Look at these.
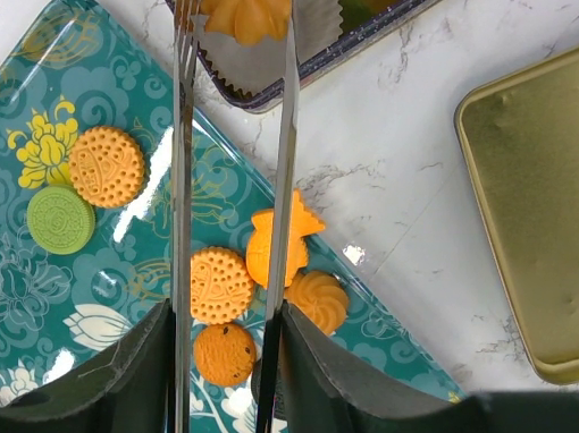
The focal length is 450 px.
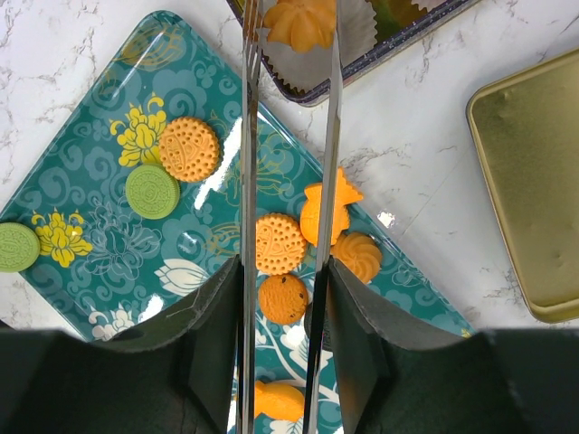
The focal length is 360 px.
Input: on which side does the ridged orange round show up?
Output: left
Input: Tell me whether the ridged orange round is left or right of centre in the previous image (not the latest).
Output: left
